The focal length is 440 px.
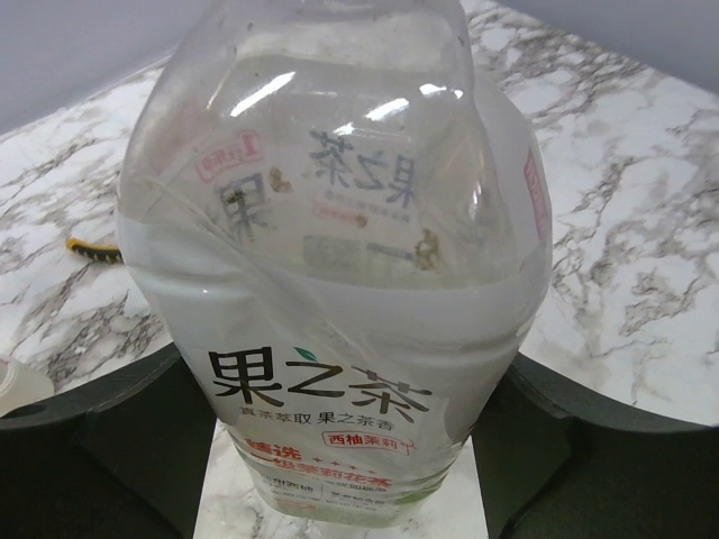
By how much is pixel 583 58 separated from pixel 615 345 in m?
0.38

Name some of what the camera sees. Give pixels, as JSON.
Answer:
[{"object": "clear bottle", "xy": [337, 225]}]

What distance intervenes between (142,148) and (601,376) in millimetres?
335

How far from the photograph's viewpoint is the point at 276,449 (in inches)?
4.68

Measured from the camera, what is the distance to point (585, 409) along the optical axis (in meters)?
0.08

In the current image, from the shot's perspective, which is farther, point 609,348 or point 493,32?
point 493,32

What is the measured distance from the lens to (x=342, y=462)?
0.12 m

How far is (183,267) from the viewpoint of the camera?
0.07 meters

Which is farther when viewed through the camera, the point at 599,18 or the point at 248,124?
the point at 599,18

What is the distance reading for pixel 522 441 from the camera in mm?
88

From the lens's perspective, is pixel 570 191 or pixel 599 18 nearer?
pixel 570 191

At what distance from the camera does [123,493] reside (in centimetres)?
7.8

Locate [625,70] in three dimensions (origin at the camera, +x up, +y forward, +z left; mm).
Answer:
(241, 512, -308)

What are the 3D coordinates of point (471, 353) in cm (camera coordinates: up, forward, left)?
(-1.4, 8.0, -2.0)

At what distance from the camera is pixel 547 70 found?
0.52 m

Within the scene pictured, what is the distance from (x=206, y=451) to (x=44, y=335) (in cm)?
31.3

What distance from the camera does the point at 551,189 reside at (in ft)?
1.37

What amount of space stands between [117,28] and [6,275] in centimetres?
32.7
